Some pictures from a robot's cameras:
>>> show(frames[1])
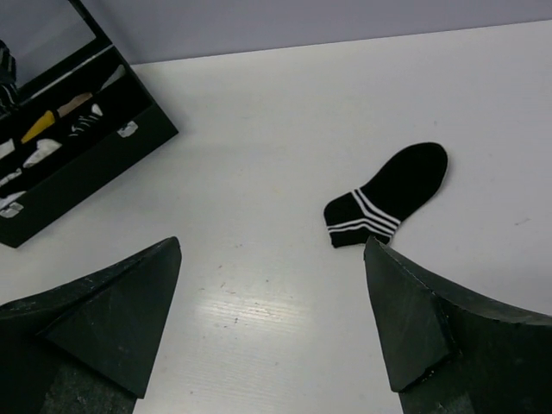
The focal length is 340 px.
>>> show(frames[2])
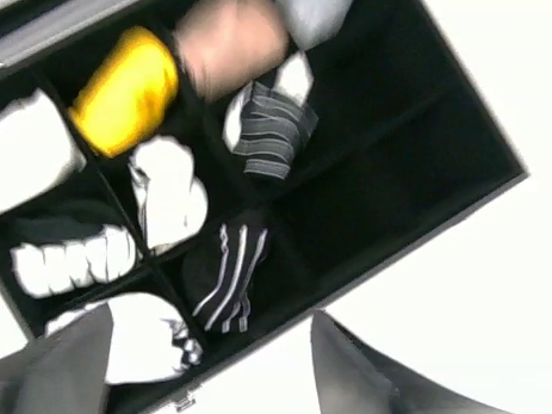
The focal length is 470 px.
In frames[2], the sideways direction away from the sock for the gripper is right.
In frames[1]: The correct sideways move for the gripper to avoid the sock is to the left.
